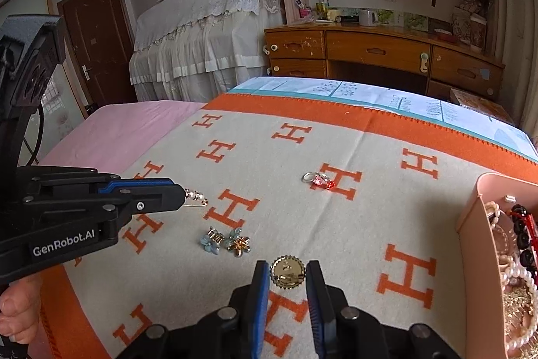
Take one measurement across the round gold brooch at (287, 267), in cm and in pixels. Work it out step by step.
Actual size ~ 1.8 cm
Opposite edges: (287, 255), (287, 289)
Apparent size = 289 - 255 = 34 px
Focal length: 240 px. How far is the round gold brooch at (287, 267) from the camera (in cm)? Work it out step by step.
Depth = focal length * actual size / apparent size = 240 * 1.8 / 34 = 12.7 cm
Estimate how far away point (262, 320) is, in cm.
7.5
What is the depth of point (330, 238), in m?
0.196
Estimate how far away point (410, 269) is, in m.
0.164
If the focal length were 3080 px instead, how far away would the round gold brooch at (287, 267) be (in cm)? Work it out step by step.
Depth = focal length * actual size / apparent size = 3080 * 1.8 / 34 = 163.1 cm
